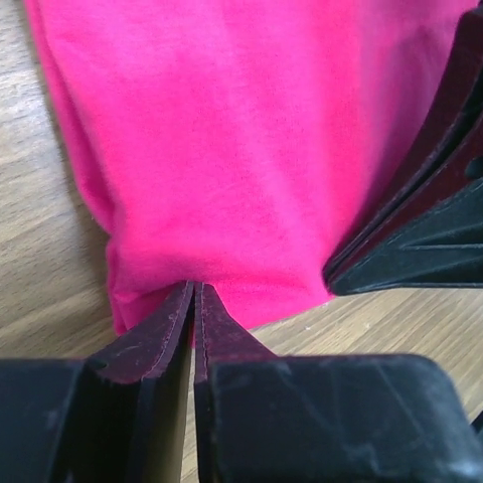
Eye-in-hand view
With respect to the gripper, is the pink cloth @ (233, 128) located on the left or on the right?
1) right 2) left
1) right
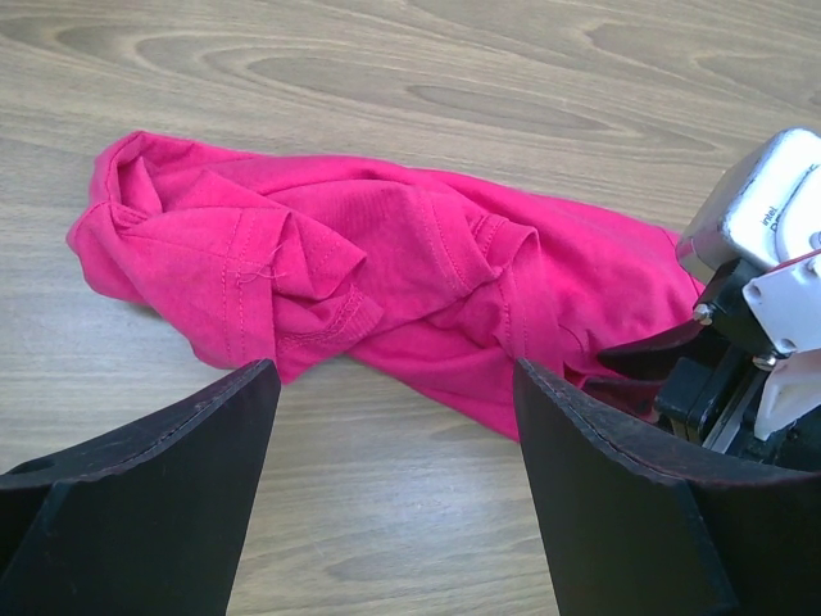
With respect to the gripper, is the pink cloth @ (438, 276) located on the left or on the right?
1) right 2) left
1) right
